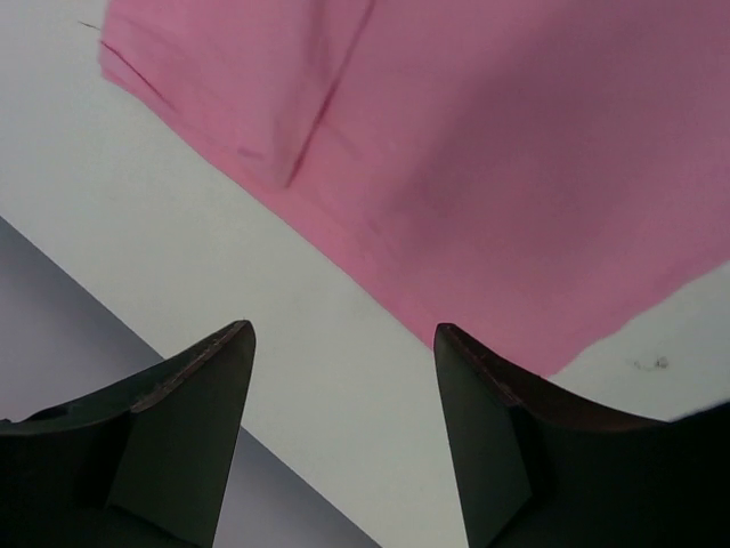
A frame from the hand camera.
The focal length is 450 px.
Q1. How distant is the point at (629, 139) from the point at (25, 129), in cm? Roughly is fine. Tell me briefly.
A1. Best guess: 38 centimeters.

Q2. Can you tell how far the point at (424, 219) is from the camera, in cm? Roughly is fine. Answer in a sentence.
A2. That's 25 centimeters.

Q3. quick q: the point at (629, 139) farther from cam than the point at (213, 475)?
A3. yes

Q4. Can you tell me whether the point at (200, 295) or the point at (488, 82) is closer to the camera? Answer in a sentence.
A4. That would be the point at (488, 82).

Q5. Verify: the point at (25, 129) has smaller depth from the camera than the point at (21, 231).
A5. yes

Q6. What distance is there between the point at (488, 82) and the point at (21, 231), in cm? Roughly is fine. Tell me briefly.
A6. About 37 centimeters, straight-line.

